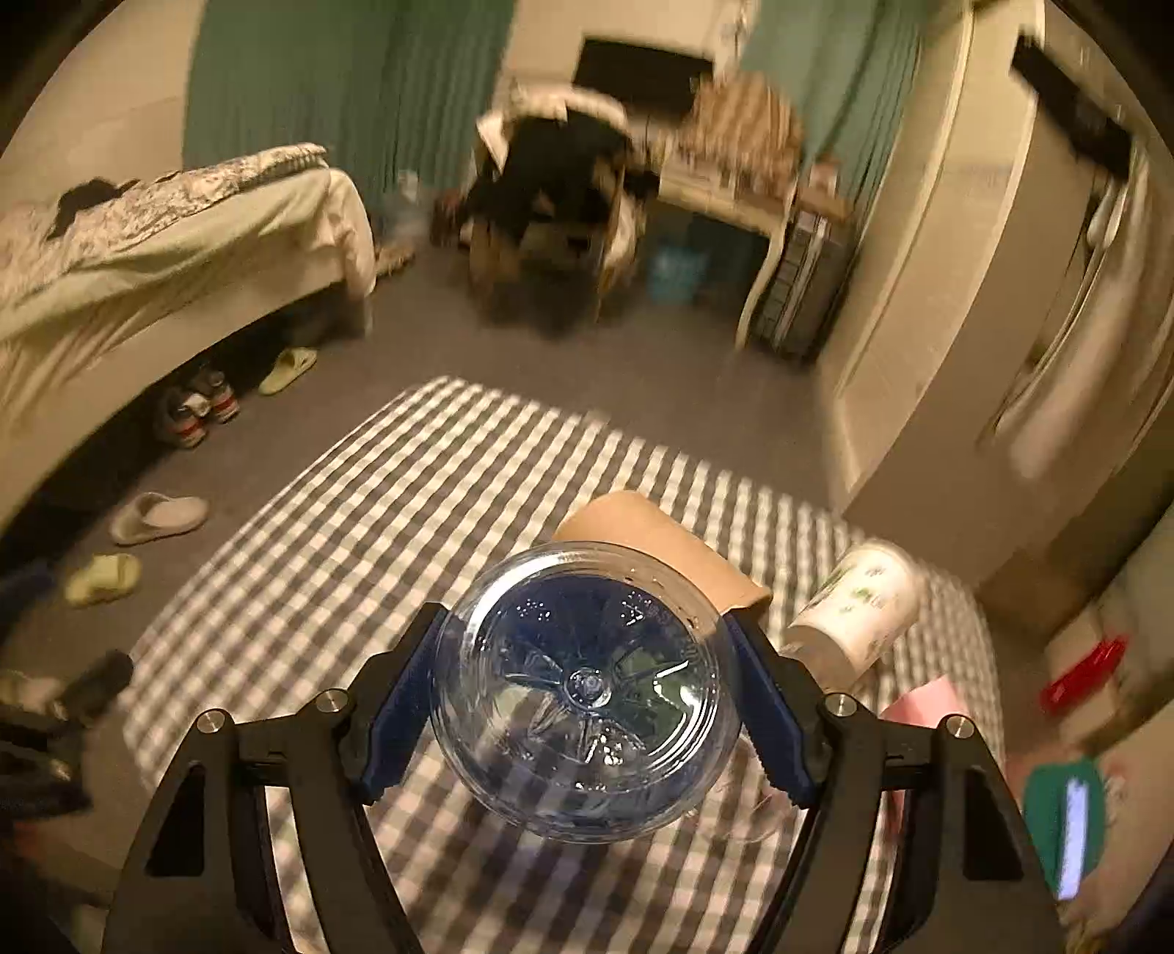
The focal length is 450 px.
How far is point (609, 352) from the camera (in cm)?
166.6
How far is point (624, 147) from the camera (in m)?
1.176
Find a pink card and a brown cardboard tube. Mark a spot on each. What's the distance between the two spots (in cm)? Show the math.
Pink card: at (925, 701), depth ≈ 18.6 cm
Brown cardboard tube: at (661, 544), depth ≈ 19.6 cm
Difference in the image plane ≈ 19.0 cm
Depth difference = 19.6 − 18.6 = 1.0 cm
Distance = √(difference in the image plane² + depth difference²) = √(19.0² + 1.0²) = 19.0 cm
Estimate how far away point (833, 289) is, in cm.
168.3
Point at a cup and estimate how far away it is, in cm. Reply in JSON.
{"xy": [855, 617], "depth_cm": 21.2}
